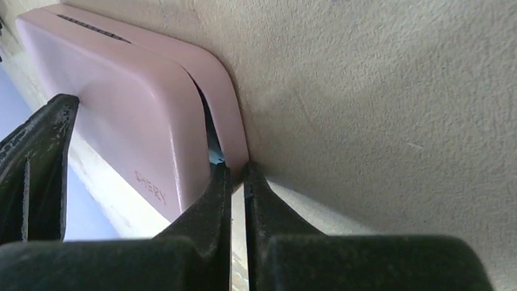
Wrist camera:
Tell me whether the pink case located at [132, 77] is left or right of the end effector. left
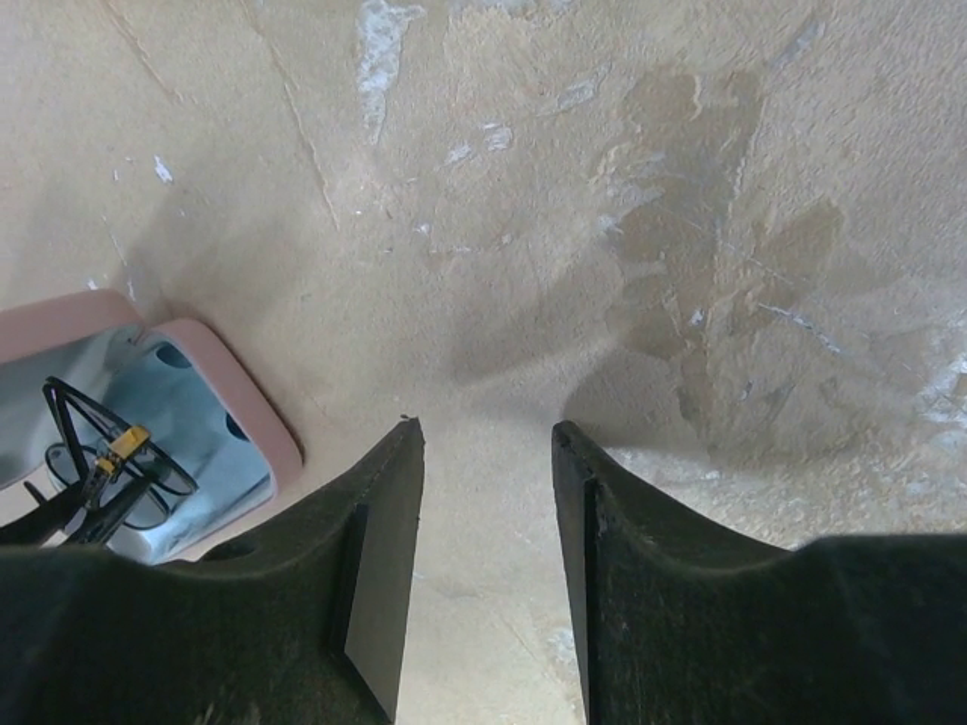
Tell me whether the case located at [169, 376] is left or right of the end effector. left
